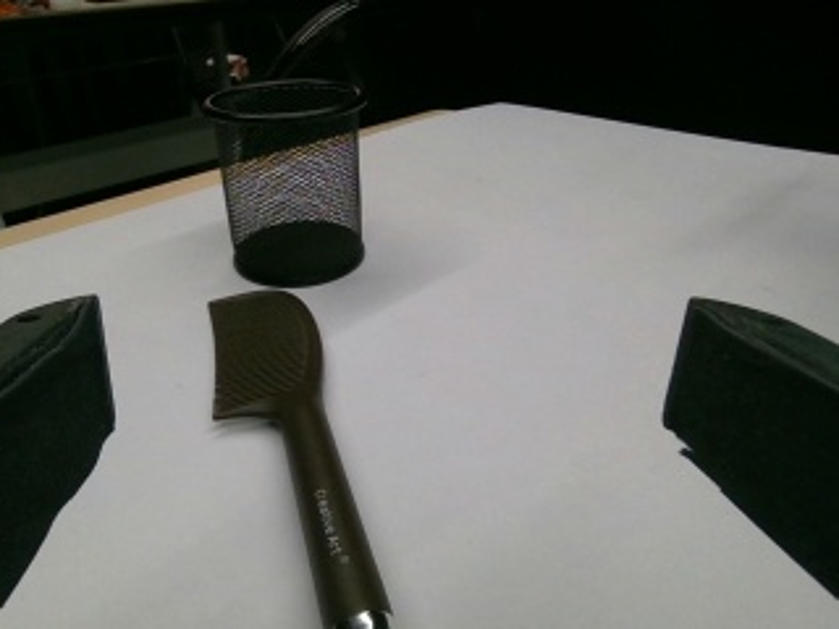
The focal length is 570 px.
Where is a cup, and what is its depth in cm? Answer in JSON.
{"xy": [284, 121], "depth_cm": 28.0}
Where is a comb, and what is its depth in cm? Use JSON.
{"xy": [266, 328], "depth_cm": 28.2}
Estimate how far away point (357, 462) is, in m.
0.216
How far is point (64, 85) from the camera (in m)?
1.611
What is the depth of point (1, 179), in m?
1.501
